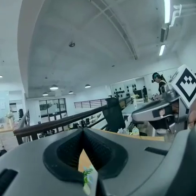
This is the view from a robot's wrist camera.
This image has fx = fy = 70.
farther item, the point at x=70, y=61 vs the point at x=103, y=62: point at x=103, y=62
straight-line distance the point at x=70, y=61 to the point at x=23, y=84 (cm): 280
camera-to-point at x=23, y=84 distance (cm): 173
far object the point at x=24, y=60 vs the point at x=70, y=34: point at x=70, y=34
